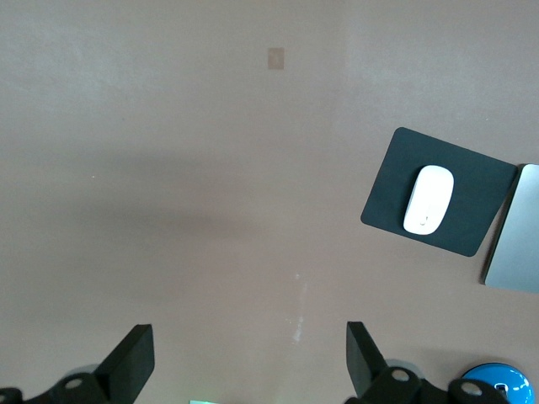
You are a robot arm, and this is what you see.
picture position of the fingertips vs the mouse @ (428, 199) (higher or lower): lower
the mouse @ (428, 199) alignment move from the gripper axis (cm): 25 to the right and 4 up
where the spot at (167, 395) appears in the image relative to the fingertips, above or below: below
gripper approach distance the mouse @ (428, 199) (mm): 341
